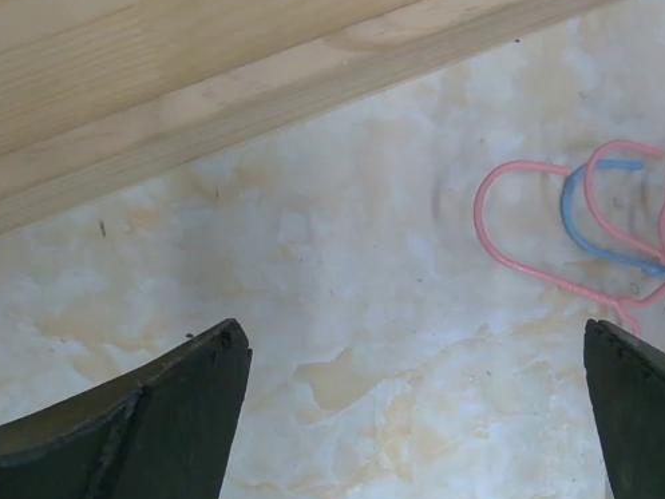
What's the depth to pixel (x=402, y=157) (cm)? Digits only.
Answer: 29.8
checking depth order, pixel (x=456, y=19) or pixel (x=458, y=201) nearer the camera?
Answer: pixel (x=456, y=19)
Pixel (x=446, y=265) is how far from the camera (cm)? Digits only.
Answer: 29.4
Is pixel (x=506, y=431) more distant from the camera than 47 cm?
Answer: no
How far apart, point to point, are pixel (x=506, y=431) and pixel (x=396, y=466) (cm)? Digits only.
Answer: 5.9
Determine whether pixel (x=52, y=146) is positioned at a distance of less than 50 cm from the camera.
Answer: yes
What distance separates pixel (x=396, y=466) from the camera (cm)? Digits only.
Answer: 28.8
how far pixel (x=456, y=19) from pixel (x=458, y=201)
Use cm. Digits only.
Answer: 9.0
